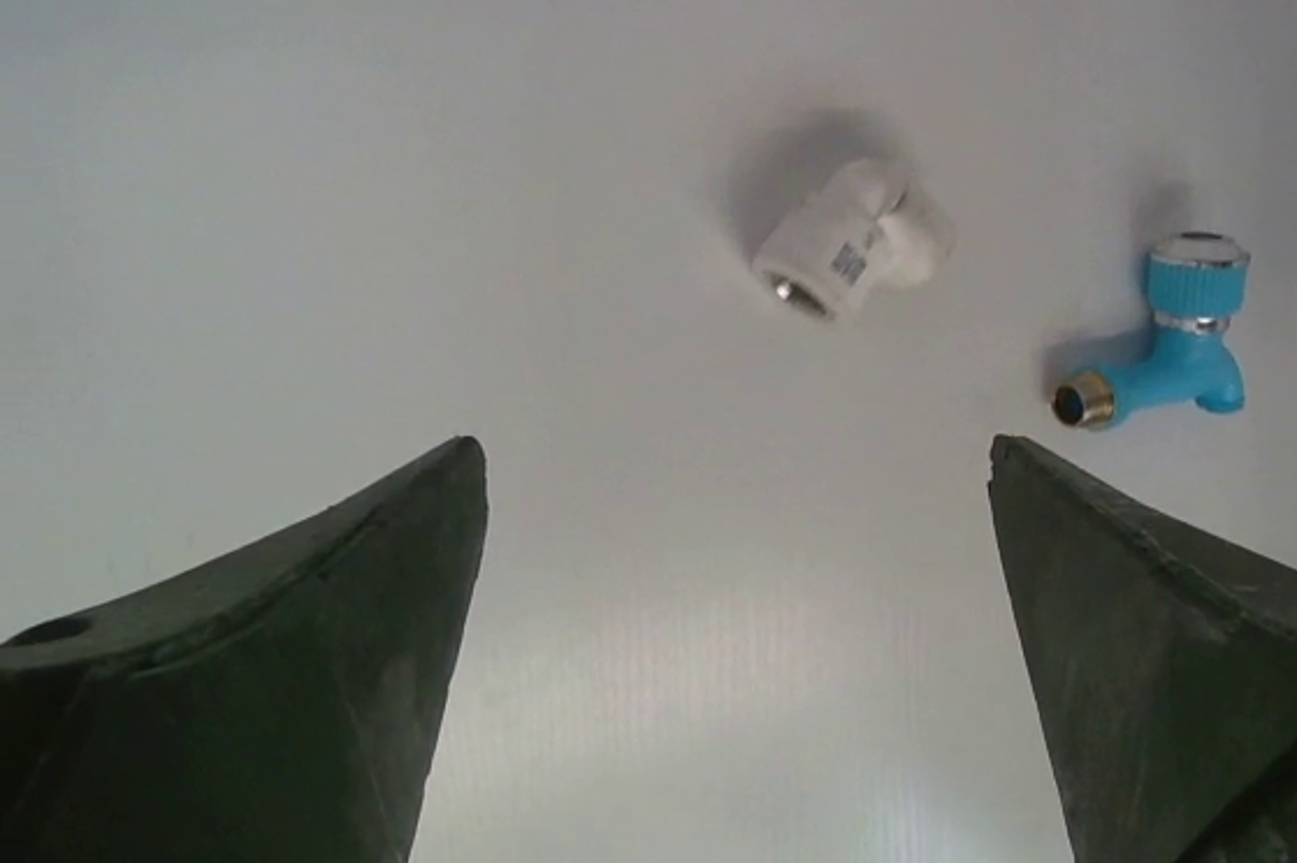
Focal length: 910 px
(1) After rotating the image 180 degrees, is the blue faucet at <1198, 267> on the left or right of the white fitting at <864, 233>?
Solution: Left.
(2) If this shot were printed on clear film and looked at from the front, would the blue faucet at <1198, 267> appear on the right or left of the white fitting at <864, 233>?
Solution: Right.
